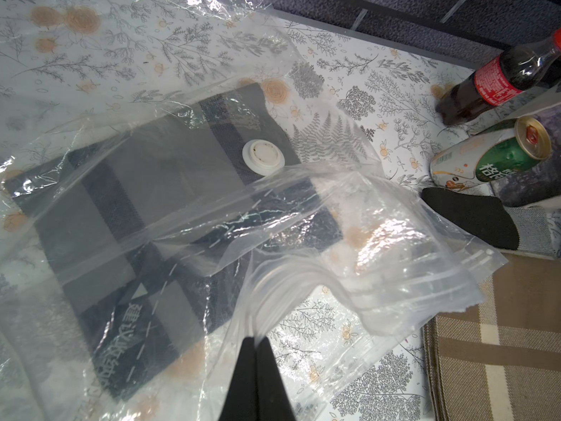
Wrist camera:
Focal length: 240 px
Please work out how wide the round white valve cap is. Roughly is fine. around 5 cm
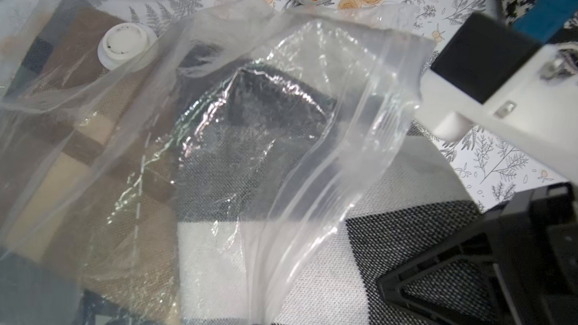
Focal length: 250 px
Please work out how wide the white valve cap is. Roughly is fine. around 4 cm
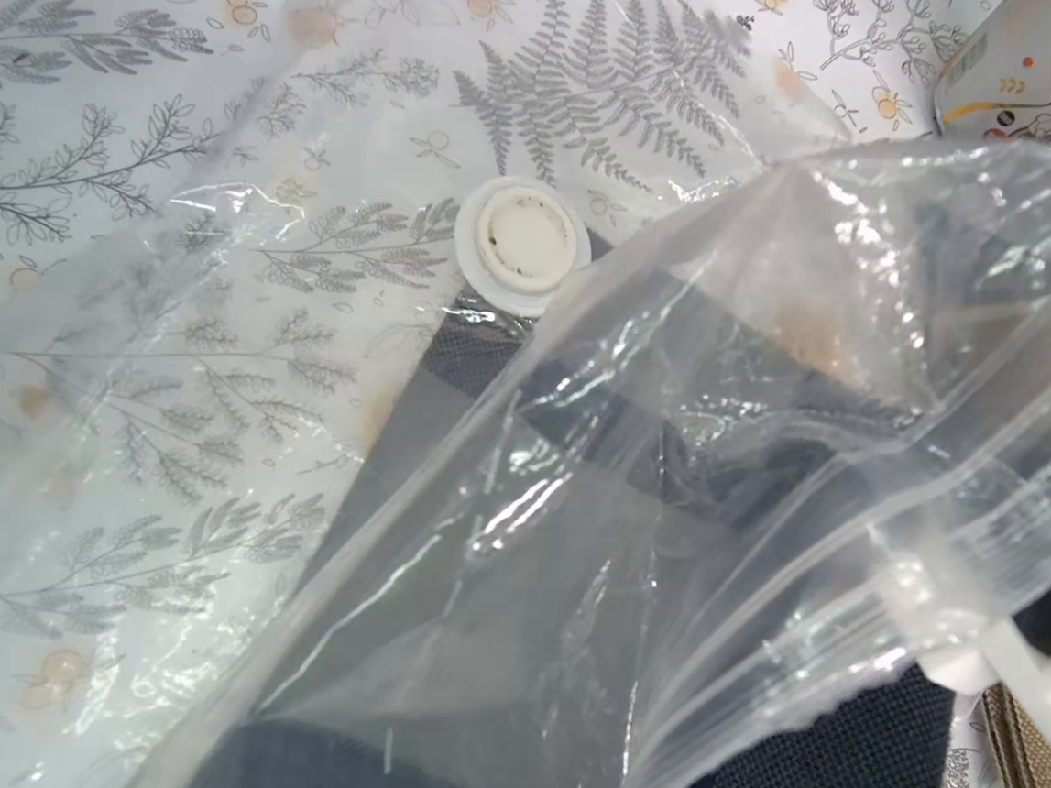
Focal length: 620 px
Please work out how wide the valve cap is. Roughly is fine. around 5 cm
